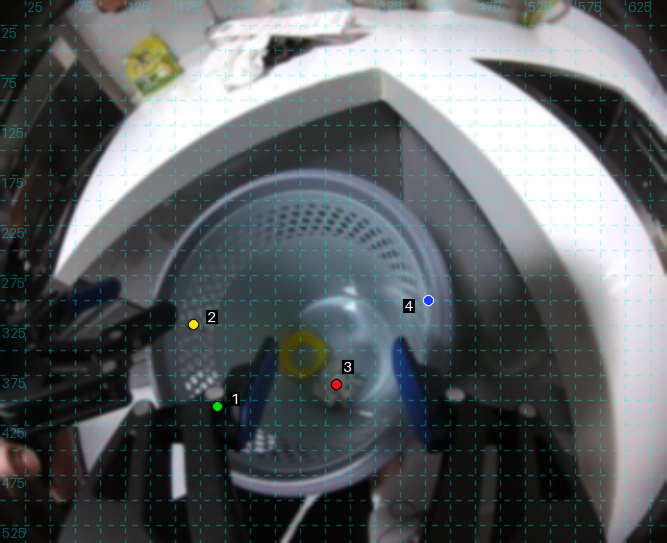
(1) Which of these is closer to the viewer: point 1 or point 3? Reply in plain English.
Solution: I'd say point 1.
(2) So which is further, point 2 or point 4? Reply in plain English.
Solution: Point 2 is further away.
